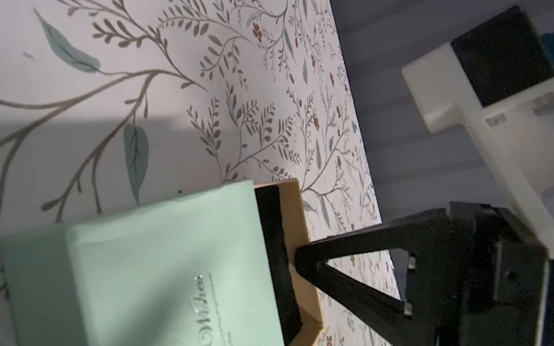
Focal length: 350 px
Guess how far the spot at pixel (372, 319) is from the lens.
about 18.5 cm
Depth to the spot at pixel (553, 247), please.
about 14.3 cm
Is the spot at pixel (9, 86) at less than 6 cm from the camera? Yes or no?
no
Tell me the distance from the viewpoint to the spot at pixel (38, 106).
about 10.3 cm
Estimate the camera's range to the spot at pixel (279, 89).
about 30.8 cm
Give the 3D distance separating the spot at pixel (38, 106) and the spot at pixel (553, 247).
about 18.3 cm
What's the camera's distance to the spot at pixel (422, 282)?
about 16.3 cm
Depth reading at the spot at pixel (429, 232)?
about 16.2 cm
